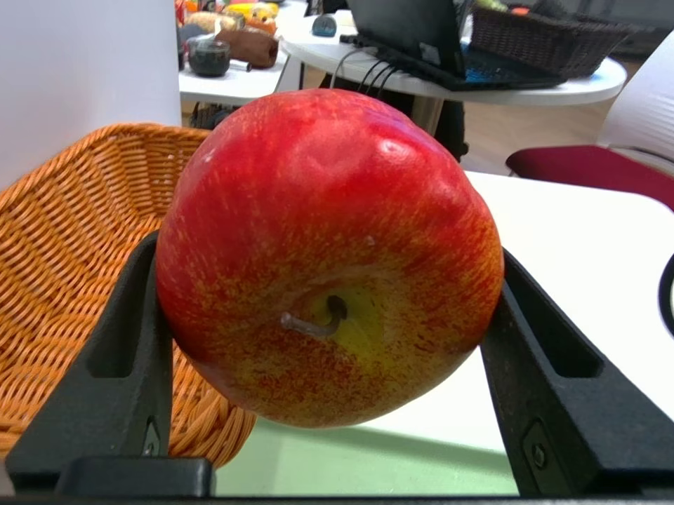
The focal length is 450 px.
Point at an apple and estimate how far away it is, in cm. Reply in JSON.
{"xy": [331, 260], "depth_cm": 8.1}
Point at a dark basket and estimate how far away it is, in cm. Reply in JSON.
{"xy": [564, 48], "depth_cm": 83.2}
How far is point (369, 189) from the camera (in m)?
0.08
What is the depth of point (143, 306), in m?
0.10
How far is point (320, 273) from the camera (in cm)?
8.3
